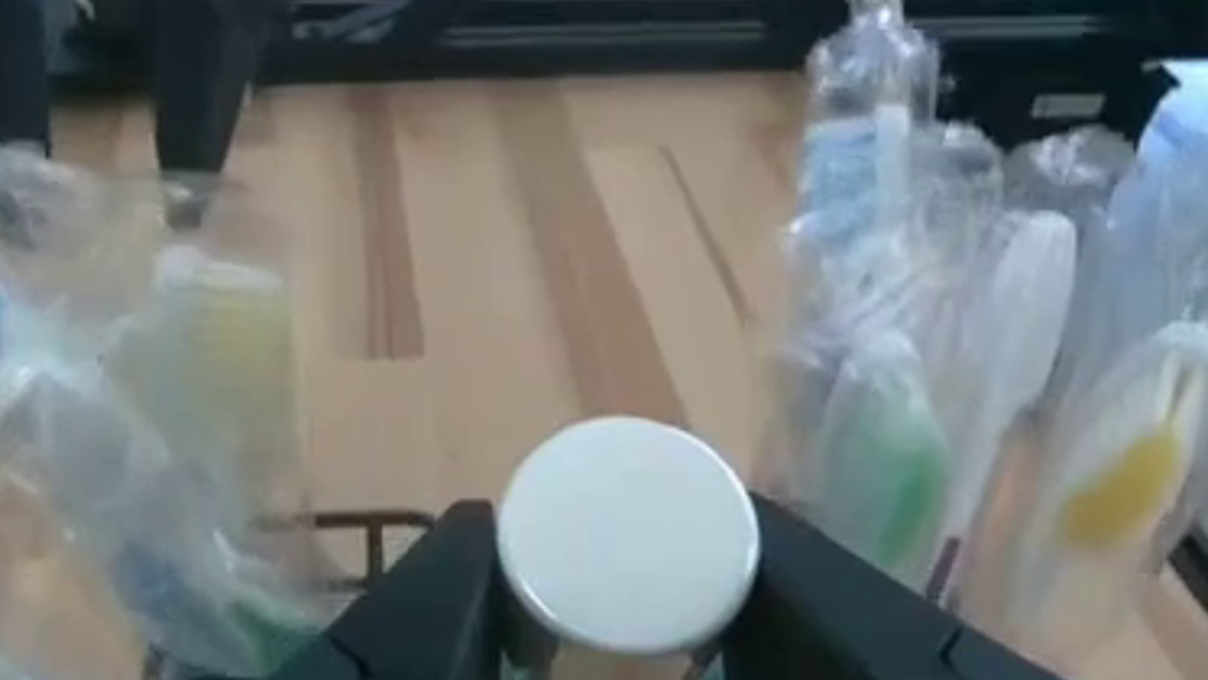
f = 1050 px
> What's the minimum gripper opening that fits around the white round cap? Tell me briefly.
Something like 22 mm.
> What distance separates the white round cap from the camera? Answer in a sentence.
The camera is 92 mm from the white round cap.
